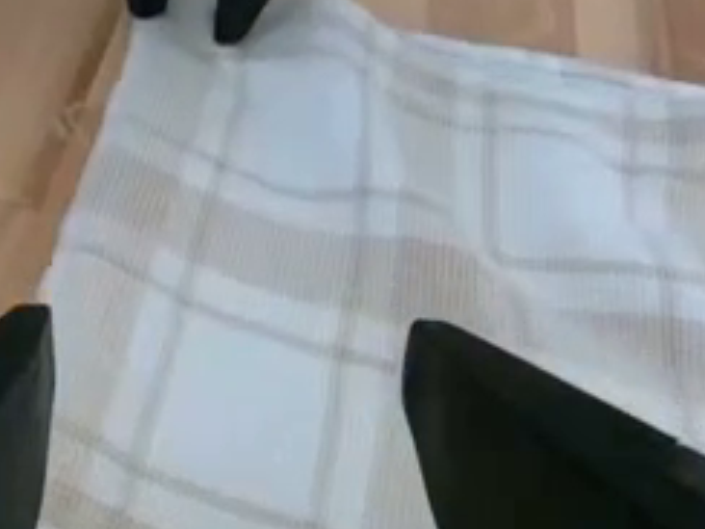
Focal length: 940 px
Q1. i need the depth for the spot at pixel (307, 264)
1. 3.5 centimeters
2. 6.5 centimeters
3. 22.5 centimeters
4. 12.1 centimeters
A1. 3

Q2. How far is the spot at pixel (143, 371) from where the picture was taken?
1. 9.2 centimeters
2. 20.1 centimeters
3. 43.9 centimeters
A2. 2

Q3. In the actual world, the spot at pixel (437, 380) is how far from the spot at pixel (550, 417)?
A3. 1.8 centimeters

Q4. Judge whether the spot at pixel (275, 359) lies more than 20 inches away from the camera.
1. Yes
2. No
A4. 2

